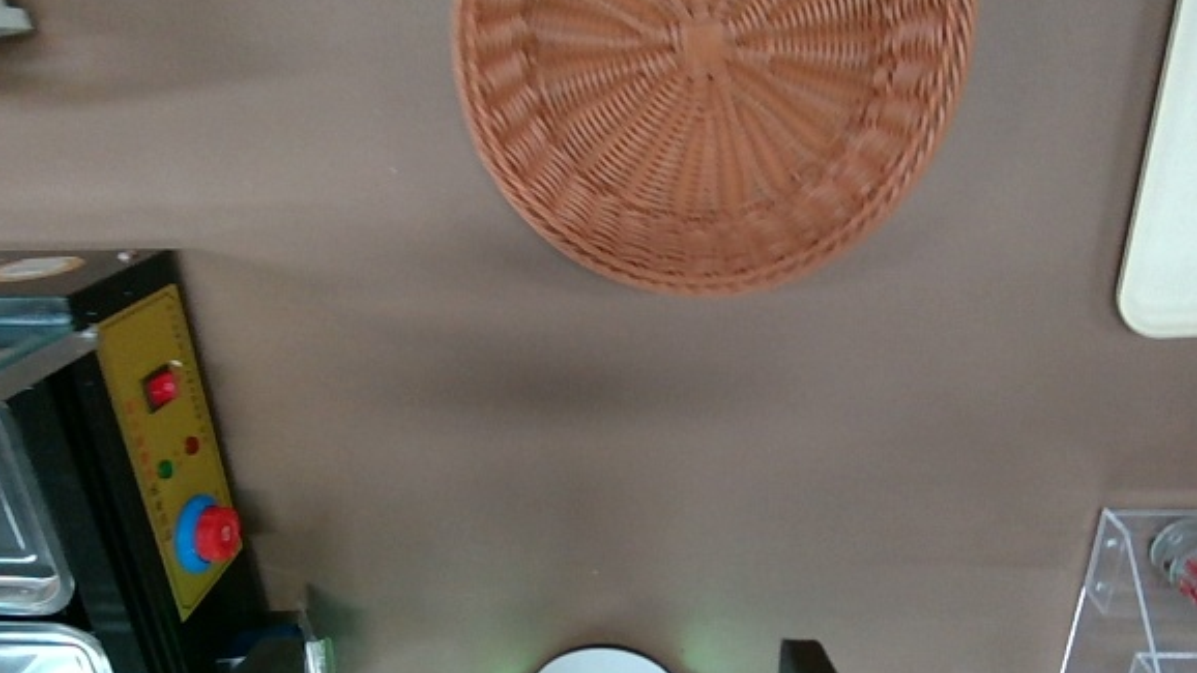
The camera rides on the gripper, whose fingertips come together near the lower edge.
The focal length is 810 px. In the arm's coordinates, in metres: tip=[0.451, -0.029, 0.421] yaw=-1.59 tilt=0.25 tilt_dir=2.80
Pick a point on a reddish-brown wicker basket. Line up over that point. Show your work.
Reddish-brown wicker basket: pixel (711, 73)
Spot straight below the gripper: (632, 235)
Error right in the image ≈ 0.047 m
Error up in the image ≈ 0.098 m
Image right, in the arm's axes = (cos(yaw), sin(yaw)) = (cos(-1.59), sin(-1.59)) = (-0.019, -1.000)
Image up, in the arm's axes = (-sin(yaw), cos(yaw)) = (1.000, -0.019)
Move = error right * image right + error up * image up = 0.047 * (-0.019, -1.000) + 0.098 * (1.000, -0.019) = (0.097, -0.049) m
Target = tip + move = (0.451, -0.029) + (0.097, -0.049) = (0.548, -0.078) m
Distance to move = sqrt(0.097^2 + (-0.049)^2) = 0.109 m
Lined up before moving (within 0.02 m)? 0.109 >= 0.02, so no
